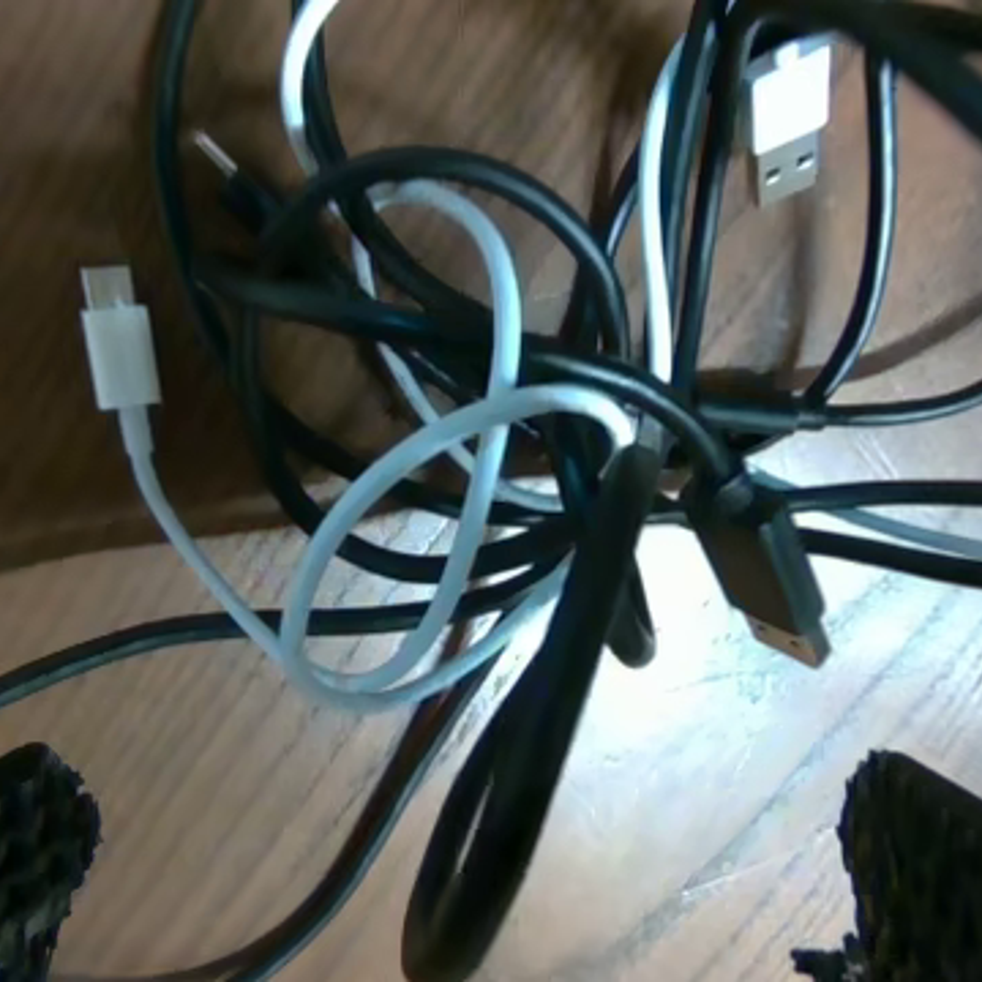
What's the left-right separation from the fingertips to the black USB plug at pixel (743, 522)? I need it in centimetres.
Right by 3.8 centimetres.
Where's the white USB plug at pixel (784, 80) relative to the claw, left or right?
Right.
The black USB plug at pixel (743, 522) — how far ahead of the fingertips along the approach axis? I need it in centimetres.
3.5 centimetres.
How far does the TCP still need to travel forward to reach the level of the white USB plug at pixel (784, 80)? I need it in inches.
3.5 inches.
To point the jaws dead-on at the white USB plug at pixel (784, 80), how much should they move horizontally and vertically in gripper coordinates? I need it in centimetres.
Right by 5.3 centimetres, then up by 6.9 centimetres.
